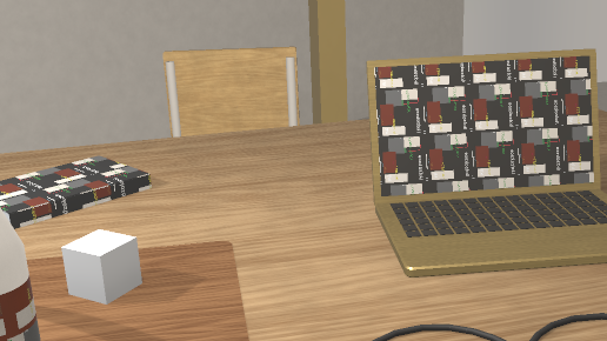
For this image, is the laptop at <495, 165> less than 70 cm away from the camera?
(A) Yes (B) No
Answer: (B) No
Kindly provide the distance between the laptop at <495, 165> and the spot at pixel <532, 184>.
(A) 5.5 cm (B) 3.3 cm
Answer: (A) 5.5 cm
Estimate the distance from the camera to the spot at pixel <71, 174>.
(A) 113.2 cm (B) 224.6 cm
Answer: (A) 113.2 cm
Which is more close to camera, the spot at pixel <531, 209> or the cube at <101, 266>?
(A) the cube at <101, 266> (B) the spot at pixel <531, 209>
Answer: (A) the cube at <101, 266>
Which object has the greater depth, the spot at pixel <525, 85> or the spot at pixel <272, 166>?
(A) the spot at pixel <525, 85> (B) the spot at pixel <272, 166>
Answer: (B) the spot at pixel <272, 166>
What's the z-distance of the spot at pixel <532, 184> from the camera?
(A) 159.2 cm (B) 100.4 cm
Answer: (B) 100.4 cm
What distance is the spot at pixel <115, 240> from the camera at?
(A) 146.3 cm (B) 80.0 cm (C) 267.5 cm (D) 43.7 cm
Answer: (B) 80.0 cm
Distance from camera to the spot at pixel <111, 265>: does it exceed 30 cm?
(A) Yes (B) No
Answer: (A) Yes
